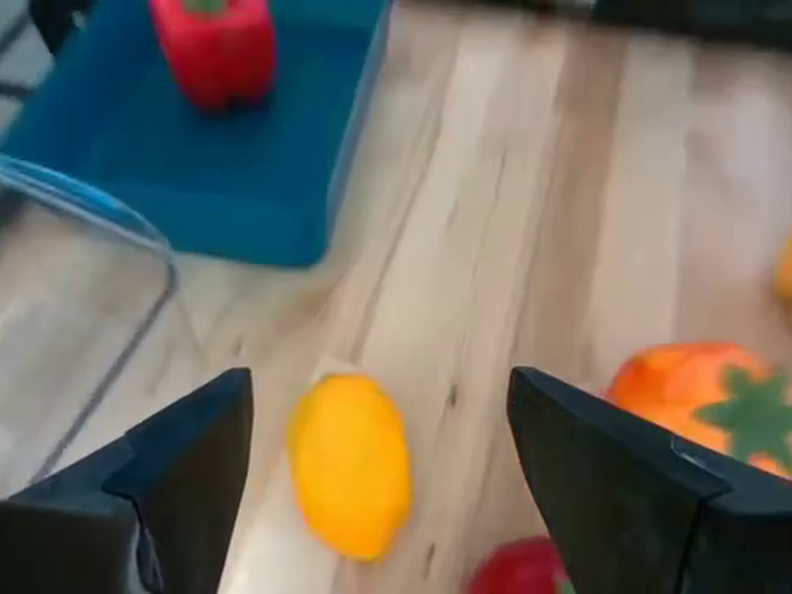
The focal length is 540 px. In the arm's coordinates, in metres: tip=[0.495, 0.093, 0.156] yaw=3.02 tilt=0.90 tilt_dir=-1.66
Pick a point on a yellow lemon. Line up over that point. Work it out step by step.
Yellow lemon: at (352, 462)
Spot straight below the gripper: (373, 505)
Gap right in the image ≈ -0.008 m
Gap up in the image ≈ 0.016 m
Image right, in the arm's axes = (cos(yaw), sin(yaw)) = (cos(3.02), sin(3.02)) = (-0.993, 0.121)
Image up, in the arm's axes = (-sin(yaw), cos(yaw)) = (-0.121, -0.993)
Move = gap right × image right + gap up × image up = -0.008 × (-0.993, 0.121) + 0.016 × (-0.121, -0.993) = (0.006, -0.017) m
New position = tip + move = (0.495, 0.093) + (0.006, -0.017) = (0.501, 0.076) m
Length of the move = √(0.006² + (-0.017)²) = 0.018 m
Lined up before the move (within 0.02 m)? 0.018 < 0.02, so yes
